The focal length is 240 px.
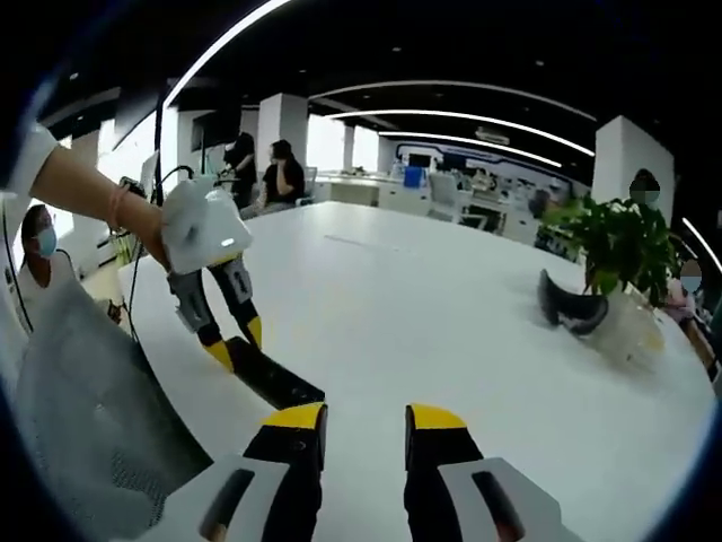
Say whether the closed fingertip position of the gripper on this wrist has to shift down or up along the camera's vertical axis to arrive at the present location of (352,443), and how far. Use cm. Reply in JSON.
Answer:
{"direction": "down", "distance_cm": 8.4}

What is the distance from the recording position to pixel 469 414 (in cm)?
20.9

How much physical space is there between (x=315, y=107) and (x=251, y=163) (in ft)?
9.10

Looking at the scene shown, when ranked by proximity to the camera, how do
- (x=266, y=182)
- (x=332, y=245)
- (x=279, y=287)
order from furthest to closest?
(x=266, y=182) > (x=332, y=245) > (x=279, y=287)

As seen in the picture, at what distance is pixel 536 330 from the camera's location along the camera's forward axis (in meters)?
0.34

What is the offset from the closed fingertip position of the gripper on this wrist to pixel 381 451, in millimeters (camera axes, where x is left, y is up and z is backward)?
(-6, -89, -49)

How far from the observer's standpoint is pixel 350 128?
14.687 ft

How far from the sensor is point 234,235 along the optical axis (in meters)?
0.17

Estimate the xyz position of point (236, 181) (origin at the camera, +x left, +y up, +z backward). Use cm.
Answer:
(120.0, 103.0, -188.2)

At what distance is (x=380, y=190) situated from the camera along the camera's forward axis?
8.845 feet

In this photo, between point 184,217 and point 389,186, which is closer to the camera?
point 184,217

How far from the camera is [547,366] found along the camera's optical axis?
0.856 ft

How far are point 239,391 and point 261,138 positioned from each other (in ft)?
13.53

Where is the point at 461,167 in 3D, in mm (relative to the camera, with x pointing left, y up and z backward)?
(-2147, 2611, -4330)

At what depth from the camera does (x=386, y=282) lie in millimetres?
461

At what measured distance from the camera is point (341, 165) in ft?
15.71

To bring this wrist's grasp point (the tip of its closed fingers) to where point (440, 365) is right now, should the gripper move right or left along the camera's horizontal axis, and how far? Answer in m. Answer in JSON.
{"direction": "right", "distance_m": 0.086}

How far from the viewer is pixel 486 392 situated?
23.4 cm

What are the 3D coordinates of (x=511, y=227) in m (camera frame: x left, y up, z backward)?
(-1.585, 0.653, -2.112)

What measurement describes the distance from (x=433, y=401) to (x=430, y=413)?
0.16m

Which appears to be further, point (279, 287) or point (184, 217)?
point (279, 287)

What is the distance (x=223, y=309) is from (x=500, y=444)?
0.42 metres

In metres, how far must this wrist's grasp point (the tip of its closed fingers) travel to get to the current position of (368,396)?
0.12

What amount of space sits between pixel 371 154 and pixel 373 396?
5676 millimetres

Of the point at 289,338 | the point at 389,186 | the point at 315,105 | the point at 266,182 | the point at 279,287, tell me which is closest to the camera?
the point at 289,338

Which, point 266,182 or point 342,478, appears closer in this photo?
point 342,478

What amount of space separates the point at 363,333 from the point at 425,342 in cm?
8.6
